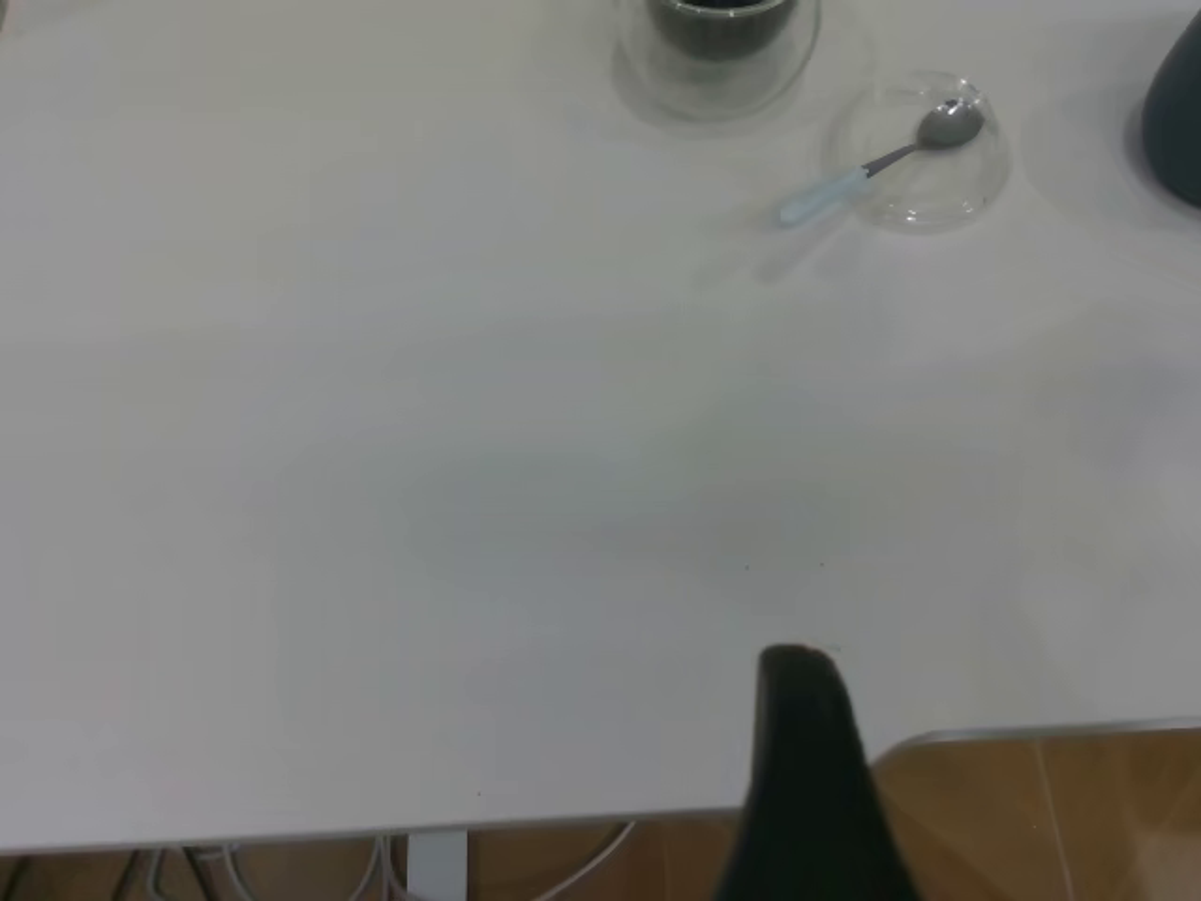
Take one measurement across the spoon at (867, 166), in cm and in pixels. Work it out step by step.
Actual span: about 11.5 cm
Edges: (780, 210), (978, 111)
Span in pixels = sqrt((978 - 780)^2 + (210 - 111)^2) = 221 px
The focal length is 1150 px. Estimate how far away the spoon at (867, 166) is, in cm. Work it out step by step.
Distance from the camera = focal length * actual span / span in pixels = 1150 * 11.5 / 221 = 59.8 cm
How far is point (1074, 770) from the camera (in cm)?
128.9
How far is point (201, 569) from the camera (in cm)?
48.9
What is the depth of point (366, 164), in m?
0.582
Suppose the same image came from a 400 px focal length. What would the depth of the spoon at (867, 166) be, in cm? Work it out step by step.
Distance from the camera = focal length * actual span / span in pixels = 400 * 11.5 / 221 = 20.8 cm
